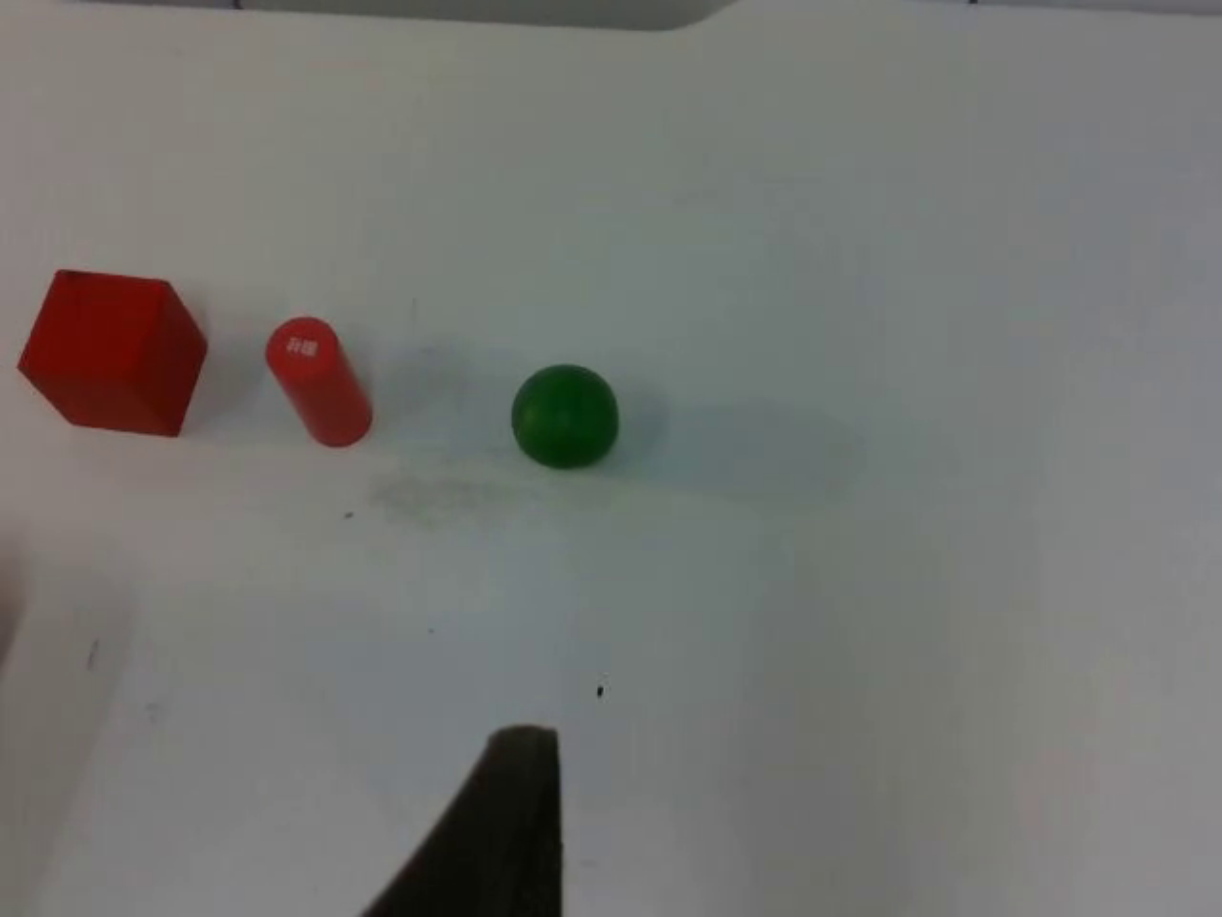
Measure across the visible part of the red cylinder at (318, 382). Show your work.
True span ≈ 2.7 cm
Endpoints: (289, 397), (350, 367)
Span in pixels = √((350 - 289)² + (397 - 367)²) = 68 px
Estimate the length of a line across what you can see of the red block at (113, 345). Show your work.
True span ≈ 6.5 cm
Endpoints: (102, 426), (124, 277)
Span in pixels = √((124 - 102)² + (426 - 277)²) = 151 px
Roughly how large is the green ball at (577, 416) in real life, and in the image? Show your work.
True span ≈ 4.3 cm
Endpoints: (512, 416), (617, 416)
Span in pixels = 617 - 512 = 105 px
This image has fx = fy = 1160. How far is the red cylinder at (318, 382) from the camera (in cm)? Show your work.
Depth = focal length × true span / span in pixels = 1160 × 2.7 / 68 = 46.1 cm
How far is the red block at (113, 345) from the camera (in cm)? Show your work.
Depth = focal length × true span / span in pixels = 1160 × 6.5 / 151 = 49.9 cm
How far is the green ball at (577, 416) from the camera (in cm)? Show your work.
Depth = focal length × true span / span in pixels = 1160 × 4.3 / 105 = 47.5 cm
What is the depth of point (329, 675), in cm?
46.1
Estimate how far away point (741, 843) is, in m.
0.426
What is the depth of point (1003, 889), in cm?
41.6
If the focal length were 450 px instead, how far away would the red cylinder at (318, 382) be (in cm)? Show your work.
Depth = focal length × true span / span in pixels = 450 × 2.7 / 68 = 17.9 cm
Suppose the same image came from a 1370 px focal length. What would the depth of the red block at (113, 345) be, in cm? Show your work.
Depth = focal length × true span / span in pixels = 1370 × 6.5 / 151 = 59.0 cm
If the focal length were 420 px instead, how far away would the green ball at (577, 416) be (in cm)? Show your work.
Depth = focal length × true span / span in pixels = 420 × 4.3 / 105 = 17.2 cm
